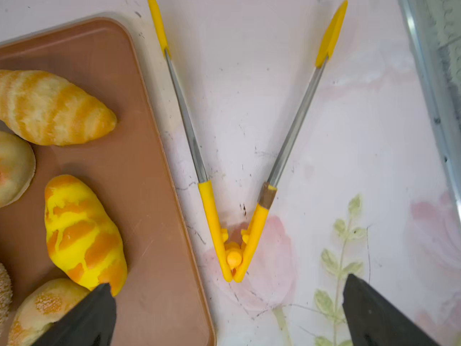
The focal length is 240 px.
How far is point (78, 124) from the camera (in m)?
0.238
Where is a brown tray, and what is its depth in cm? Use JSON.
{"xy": [163, 342], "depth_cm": 26.9}
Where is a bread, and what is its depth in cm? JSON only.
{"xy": [84, 239], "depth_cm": 23.3}
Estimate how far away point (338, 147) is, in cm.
28.6
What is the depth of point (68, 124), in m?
0.236
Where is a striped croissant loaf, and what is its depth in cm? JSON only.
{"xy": [46, 109], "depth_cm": 22.7}
